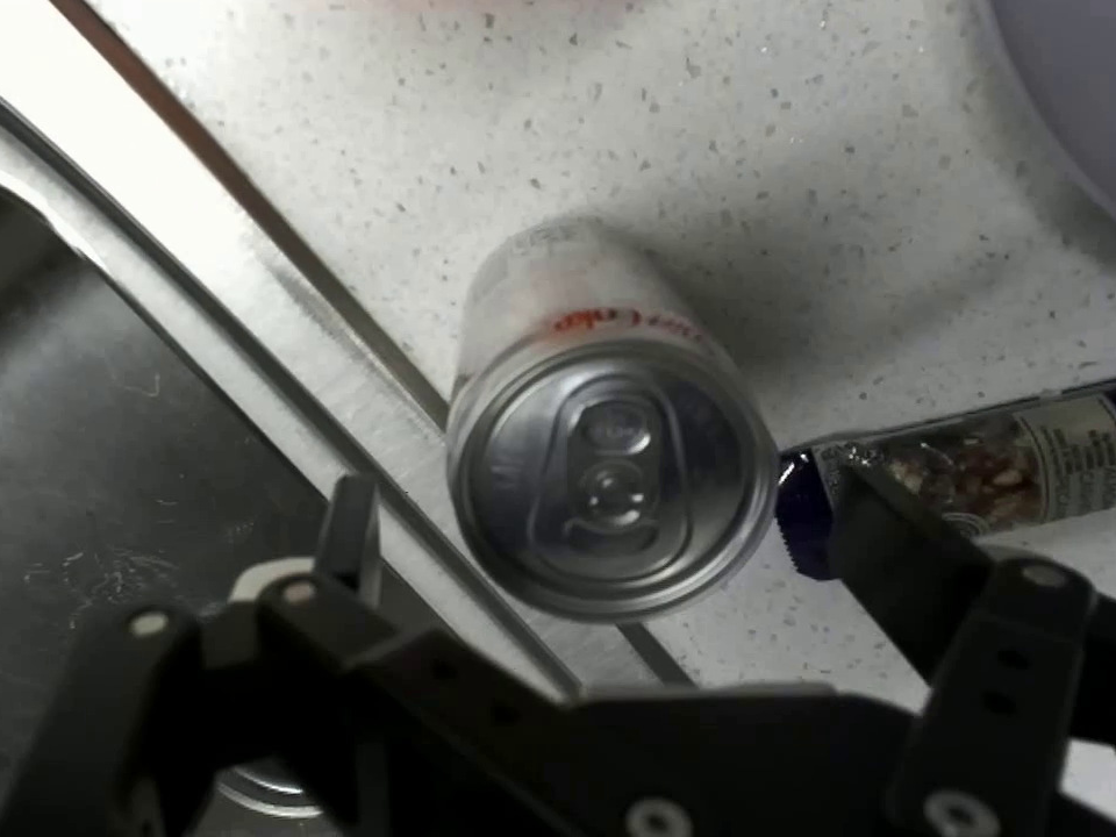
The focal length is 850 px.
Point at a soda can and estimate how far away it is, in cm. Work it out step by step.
Pixel: (607, 437)
Opposite edges: (451, 491), (728, 356)
Span in pixels = √((728 - 451)² + (491 - 356)²) = 308 px
Physical span ≈ 5.1 cm
Depth = focal length × physical span / span in pixels = 850 × 5.1 / 308 = 14.1 cm
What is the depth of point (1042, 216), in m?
0.224
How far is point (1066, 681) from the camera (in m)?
0.086
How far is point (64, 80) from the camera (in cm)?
22.0
